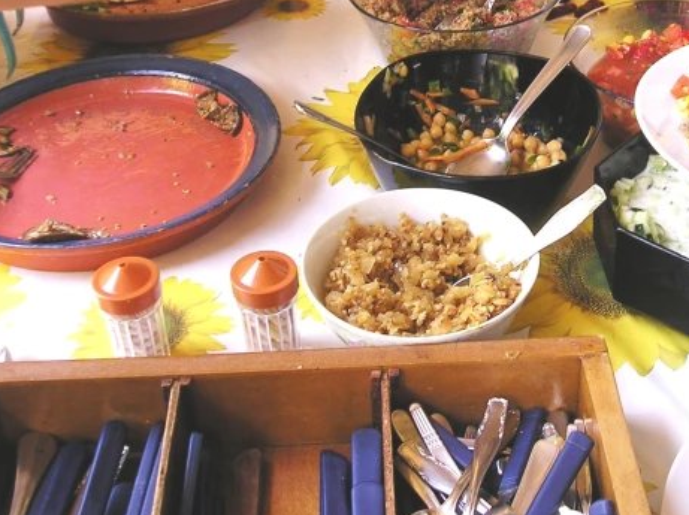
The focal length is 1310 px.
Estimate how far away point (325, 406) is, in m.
0.77
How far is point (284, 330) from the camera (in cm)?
79.4
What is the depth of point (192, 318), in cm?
84.3
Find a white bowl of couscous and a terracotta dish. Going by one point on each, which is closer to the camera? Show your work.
White bowl of couscous: pixel (417, 269), depth: about 82.3 cm
Terracotta dish: pixel (181, 2), depth: about 111.9 cm
Compare the depths: 82.3 < 111.9
Answer: white bowl of couscous
